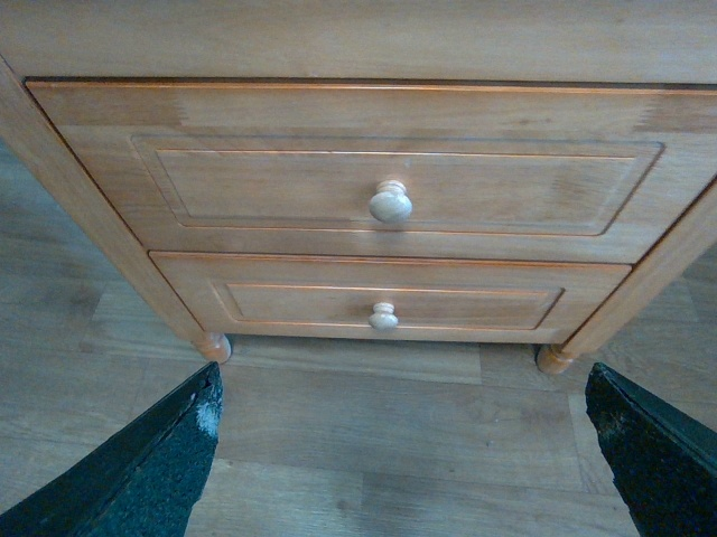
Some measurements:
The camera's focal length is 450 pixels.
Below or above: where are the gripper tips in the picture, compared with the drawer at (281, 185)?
The gripper tips appear below the drawer at (281, 185) in the picture.
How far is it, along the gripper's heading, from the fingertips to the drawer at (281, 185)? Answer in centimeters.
19.0 centimeters along the approach axis.
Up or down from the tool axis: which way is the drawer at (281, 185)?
You'd move down.
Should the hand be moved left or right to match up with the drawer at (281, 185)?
Left, as far as I can tell.
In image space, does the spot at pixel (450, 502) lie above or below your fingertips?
In the photo, the spot at pixel (450, 502) is below the fingertips.
